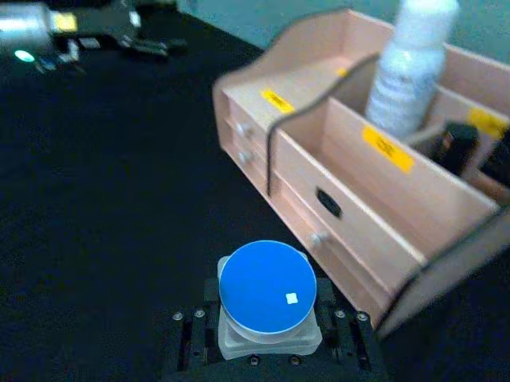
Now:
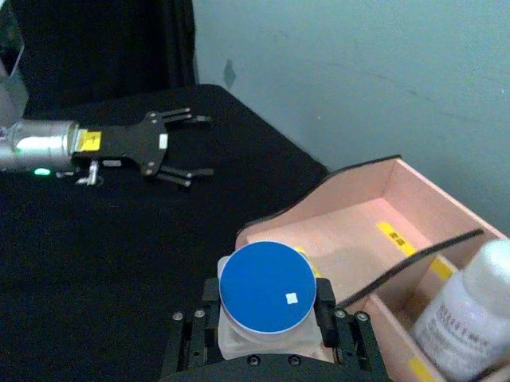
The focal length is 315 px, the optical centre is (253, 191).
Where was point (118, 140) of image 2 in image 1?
[91, 19]
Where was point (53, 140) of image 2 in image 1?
[29, 20]
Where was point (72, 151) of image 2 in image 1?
[51, 30]
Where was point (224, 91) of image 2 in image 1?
[189, 16]
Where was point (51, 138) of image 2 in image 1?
[26, 18]
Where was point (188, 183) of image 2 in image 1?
[164, 52]
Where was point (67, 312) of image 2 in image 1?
[74, 183]
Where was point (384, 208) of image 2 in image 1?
[343, 61]
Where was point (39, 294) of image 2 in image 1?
[45, 175]
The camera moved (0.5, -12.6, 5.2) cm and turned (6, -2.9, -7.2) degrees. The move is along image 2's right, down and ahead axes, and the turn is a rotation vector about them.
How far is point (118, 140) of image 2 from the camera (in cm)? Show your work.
Match in image 1: (91, 19)
Lens distortion: small
Without the rotation = (91, 19) rotated by (-6, 2.9, 7.2) degrees = (137, 47)
Parallax in y = 47 − 140 = -93 px
Pixels from centre = 47 − 191 = -144 px
Depth = (focal length × move down − pixels from centre × move ahead) ÷ parallax = (315 × (-12.6) − (-144) × 5.2) ÷ (-93) = (-3969 − (-748.8)) ÷ (-93) = -3220.2 ÷ (-93) = 34.6 cm
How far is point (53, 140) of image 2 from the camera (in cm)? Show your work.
Match in image 1: (29, 20)
Lens distortion: small
Without the rotation = (29, 20) rotated by (-6, 2.9, 7.2) degrees = (82, 42)
Parallax in y = 42 − 140 = -98 px
Pixels from centre = 42 − 191 = -149 px
Depth = (focal length × move down − pixels from centre × move ahead) ÷ parallax = (315 × (-12.6) − (-149) × 5.2) ÷ (-98) = (-3969 − (-774.8)) ÷ (-98) = -3194.2 ÷ (-98) = 32.6 cm
